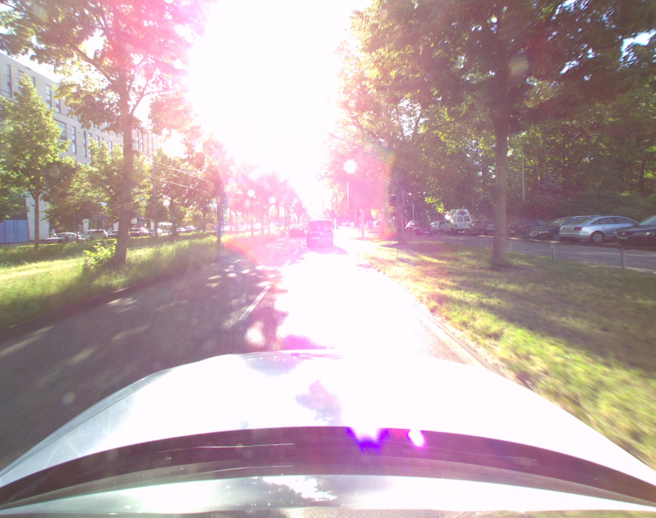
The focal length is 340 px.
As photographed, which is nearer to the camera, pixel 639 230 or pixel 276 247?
pixel 639 230

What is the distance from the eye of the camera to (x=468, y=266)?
424 inches

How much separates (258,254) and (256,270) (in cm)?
628

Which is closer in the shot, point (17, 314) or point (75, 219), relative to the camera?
point (17, 314)

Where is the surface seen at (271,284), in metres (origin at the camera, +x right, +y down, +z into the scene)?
(-1.49, 0.62, 8.74)

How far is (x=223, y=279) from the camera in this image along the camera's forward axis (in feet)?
31.2

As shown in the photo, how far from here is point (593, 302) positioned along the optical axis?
5826mm

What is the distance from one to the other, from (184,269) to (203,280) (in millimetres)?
1880

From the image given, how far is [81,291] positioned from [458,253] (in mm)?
12095

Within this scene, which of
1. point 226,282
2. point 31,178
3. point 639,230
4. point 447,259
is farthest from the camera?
point 31,178

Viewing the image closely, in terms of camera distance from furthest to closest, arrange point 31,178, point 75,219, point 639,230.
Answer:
point 75,219, point 31,178, point 639,230

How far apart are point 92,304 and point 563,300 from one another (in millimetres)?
8507

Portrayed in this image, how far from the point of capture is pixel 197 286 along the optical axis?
8.47 m

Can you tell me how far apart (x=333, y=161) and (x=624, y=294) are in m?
27.3

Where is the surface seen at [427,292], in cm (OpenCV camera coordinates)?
(194, 62, 688)

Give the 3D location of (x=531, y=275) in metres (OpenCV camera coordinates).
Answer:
(4.81, 0.34, 8.35)

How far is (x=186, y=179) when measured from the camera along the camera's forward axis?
123 ft

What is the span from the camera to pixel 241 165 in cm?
2127

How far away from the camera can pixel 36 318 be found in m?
5.14

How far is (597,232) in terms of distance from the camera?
18.7 meters

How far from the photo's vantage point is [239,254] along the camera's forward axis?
1722 centimetres

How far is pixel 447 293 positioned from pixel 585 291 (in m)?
2.42

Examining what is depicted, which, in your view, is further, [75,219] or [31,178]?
[75,219]
